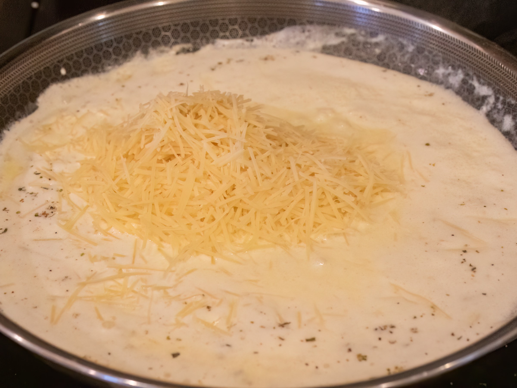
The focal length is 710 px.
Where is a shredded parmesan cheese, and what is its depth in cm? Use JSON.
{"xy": [219, 176], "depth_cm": 33.6}
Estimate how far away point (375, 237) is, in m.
0.336
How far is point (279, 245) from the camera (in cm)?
33.2
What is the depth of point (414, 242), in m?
0.335
